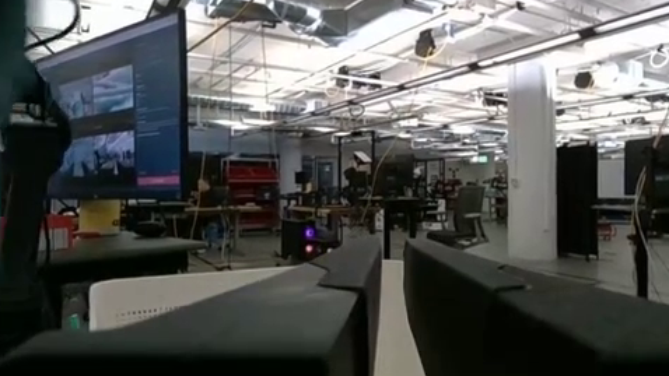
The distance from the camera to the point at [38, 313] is 61.1cm.
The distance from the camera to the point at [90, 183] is 118.9cm.
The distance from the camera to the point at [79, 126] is 121.9cm.
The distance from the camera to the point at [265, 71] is 563.8cm.
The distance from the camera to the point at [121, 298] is 43.0cm.
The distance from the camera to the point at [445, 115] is 599.9cm.
